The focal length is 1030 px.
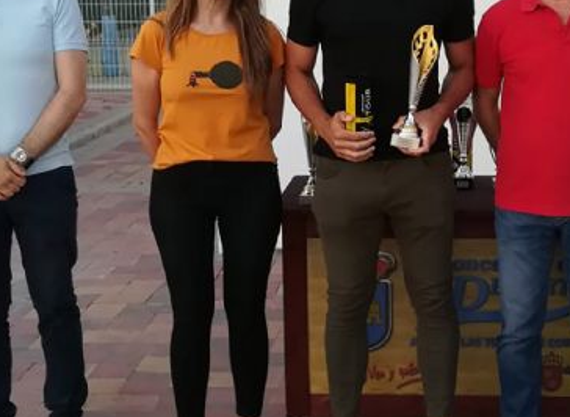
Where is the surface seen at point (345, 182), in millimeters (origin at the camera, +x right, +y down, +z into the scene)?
(172, -74, 2924)

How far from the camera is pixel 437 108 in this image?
288cm

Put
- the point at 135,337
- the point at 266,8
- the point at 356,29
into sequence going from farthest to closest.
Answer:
the point at 266,8 > the point at 135,337 > the point at 356,29

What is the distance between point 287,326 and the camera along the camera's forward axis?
353cm

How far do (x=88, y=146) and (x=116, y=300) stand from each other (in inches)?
200

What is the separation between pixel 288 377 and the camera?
3.58 metres

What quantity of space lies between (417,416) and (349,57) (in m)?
1.38

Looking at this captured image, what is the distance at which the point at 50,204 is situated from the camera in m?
3.15

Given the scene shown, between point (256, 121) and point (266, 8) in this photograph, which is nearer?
point (256, 121)

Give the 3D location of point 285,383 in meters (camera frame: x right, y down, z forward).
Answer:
(0.00, 0.61, 3.60)

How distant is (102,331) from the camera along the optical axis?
4688 mm

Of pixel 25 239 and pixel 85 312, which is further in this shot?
pixel 85 312

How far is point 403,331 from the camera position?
350 cm

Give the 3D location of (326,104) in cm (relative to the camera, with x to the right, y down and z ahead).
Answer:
(12, -30, 298)

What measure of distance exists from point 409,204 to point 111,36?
10899 mm

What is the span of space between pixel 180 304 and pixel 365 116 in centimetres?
80

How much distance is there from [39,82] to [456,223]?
141 centimetres

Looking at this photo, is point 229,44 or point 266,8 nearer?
point 229,44

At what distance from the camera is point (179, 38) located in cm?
292

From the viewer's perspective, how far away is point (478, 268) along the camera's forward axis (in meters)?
3.44

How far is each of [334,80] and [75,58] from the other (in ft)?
2.66

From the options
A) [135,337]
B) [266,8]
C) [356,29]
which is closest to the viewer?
[356,29]

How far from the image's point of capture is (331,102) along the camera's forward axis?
9.70 feet
